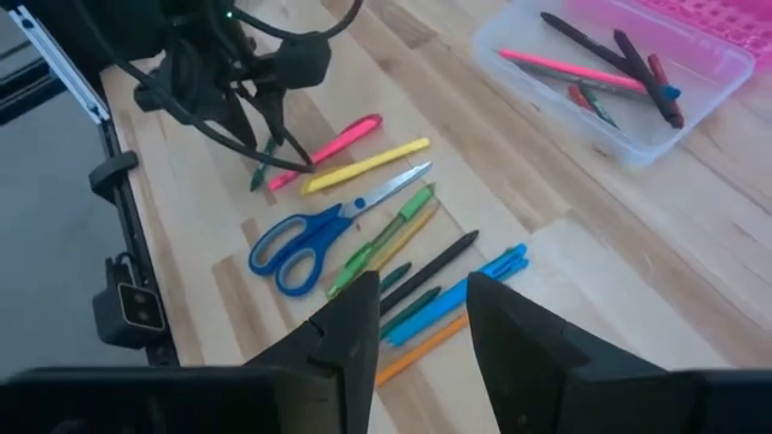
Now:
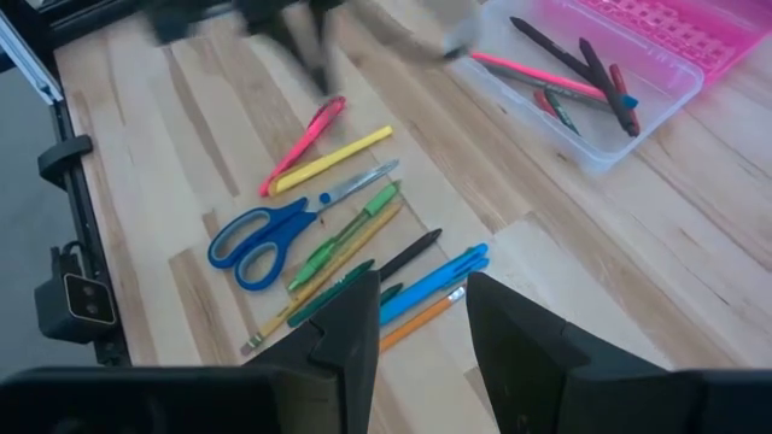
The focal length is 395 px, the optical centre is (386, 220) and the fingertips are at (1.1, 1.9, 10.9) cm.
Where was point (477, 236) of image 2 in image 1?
[515, 237]
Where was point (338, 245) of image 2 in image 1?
[375, 249]
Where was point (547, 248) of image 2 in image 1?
[588, 247]
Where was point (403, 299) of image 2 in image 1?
[442, 302]
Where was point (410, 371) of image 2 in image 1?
[453, 373]
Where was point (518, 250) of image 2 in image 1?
[557, 249]
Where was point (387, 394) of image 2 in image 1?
[428, 395]
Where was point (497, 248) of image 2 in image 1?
[536, 249]
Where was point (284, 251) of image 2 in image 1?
[321, 257]
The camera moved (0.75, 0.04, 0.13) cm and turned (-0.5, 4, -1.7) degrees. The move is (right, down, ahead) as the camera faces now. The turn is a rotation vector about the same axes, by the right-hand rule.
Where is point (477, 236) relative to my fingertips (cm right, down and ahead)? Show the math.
Match in image 1: (515, 237)
Lens distortion: small
With the camera's turn undone = (515, 237) rotated by (0.5, -4, 1.7) degrees = (485, 237)
Parallax in x = 485 - 477 = 8 px, too small to triangulate
Estimated depth ≈ 34.4 cm
Right of the camera = (x - centre x) × depth / focal length = (477 - 386) × 34.4 / 395 = 7.9 cm
Down from the camera = (y - centre y) × depth / focal length = (236 - 220) × 34.4 / 395 = 1.4 cm
Offset = (right, down, depth) - fingertips = (7.9, 1.4, 34.4) - (1.1, 1.9, 10.9) = (6.8, -0.5, 23.5) cm
Between the fingers? no
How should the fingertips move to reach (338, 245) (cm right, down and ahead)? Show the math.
Match in image 1: (375, 249)
Lens distortion: small
With the camera's turn undone = (375, 249) rotated by (0.5, -4, 1.7) degrees = (347, 245)
Parallax in x = 347 - 338 = 9 px, too small to triangulate
Estimated depth ≈ 35.3 cm
Right of the camera = (x - centre x) × depth / focal length = (338 - 386) × 35.3 / 395 = -4.3 cm
Down from the camera = (y - centre y) × depth / focal length = (245 - 220) × 35.3 / 395 = 2.2 cm
Offset = (right, down, depth) - fingertips = (-4.3, 2.2, 35.3) - (1.1, 1.9, 10.9) = (-5.4, 0.3, 24.4) cm
Between the fingers? no
